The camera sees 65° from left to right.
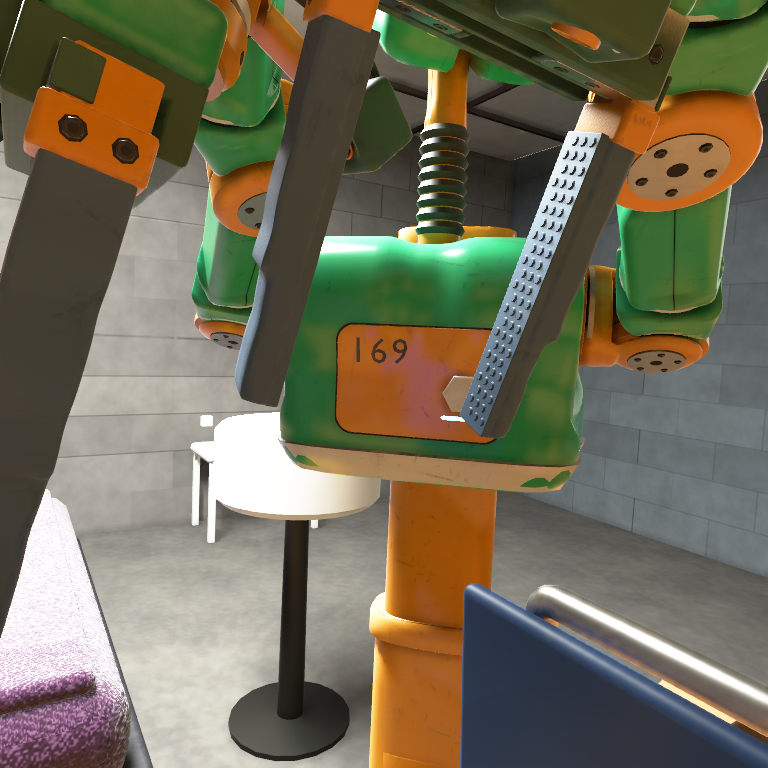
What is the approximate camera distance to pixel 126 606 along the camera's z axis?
8.127ft

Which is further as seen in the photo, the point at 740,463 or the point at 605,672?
the point at 740,463

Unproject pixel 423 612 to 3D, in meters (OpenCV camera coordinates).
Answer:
(0.045, 0.258, 0.676)

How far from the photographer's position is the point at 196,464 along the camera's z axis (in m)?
3.500

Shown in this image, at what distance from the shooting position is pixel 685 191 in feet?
0.974

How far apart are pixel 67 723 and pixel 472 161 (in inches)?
167.85

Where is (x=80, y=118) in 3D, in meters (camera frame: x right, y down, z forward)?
(-0.057, -0.050, 0.113)

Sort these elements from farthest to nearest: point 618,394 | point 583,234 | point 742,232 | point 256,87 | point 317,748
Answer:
point 618,394
point 742,232
point 317,748
point 256,87
point 583,234

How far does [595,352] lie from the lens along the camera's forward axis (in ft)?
1.540

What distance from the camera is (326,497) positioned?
1530mm

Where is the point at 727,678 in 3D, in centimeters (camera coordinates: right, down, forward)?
(6.2, 5.3, 10.7)

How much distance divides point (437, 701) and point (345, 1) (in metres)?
0.704

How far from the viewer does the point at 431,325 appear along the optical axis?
18.47 inches

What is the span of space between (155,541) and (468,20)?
3.472 meters

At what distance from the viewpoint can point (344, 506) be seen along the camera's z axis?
1560 mm

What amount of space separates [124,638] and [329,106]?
249.9 cm

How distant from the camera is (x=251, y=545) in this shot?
3.255 m

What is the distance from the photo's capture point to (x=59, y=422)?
0.389 feet

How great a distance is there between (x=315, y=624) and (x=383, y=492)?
6.401ft

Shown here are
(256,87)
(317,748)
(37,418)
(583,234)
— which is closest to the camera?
(37,418)

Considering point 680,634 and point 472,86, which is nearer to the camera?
point 680,634

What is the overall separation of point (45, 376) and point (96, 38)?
0.238 ft

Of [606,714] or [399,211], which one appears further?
[399,211]
